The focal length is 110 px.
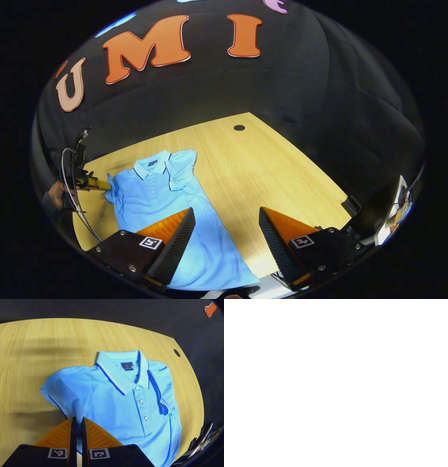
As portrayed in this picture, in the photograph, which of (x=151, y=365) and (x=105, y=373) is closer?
(x=105, y=373)

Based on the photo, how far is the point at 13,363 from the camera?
0.532 feet

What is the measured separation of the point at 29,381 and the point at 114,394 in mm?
184

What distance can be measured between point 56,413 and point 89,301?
354mm

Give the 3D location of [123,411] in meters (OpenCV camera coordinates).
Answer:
(0.029, 0.070, 0.233)

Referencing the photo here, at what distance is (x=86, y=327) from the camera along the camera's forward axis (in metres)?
0.301

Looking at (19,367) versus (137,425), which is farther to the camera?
(137,425)

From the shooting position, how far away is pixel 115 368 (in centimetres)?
26.6

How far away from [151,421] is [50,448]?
0.252m

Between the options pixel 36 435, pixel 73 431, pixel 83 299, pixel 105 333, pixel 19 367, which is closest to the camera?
pixel 73 431

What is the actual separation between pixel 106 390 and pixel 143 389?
4.40 inches

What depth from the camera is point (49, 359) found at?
208mm

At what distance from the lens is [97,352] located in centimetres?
27.4

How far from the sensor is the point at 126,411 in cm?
23.5

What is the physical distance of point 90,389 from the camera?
0.221 meters

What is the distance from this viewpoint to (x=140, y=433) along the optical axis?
227 mm

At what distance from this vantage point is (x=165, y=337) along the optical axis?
1.826 feet

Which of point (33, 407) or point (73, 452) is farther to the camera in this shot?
point (33, 407)

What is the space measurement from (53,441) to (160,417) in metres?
0.280

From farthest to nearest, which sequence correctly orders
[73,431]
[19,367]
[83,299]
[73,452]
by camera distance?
1. [83,299]
2. [19,367]
3. [73,431]
4. [73,452]

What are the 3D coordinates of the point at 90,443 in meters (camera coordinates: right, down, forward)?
(-0.014, 0.063, 0.083)

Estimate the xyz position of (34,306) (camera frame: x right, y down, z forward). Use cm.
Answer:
(-20.1, -25.8, 17.6)

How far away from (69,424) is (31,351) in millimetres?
217
